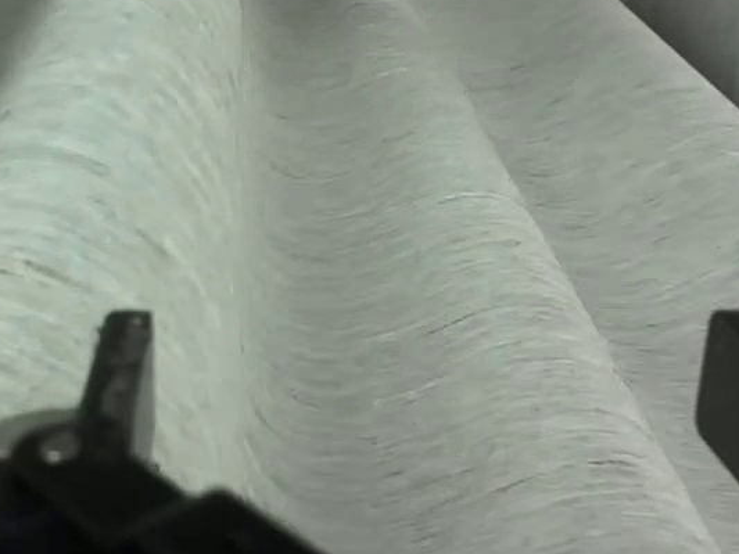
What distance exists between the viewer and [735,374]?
160 millimetres

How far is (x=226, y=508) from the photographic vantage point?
0.323 feet

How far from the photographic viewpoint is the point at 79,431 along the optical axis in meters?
0.117

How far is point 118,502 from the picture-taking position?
104 millimetres

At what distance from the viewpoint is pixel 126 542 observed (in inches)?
3.68

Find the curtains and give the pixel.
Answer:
(126, 87)

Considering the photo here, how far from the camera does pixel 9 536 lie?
0.109m
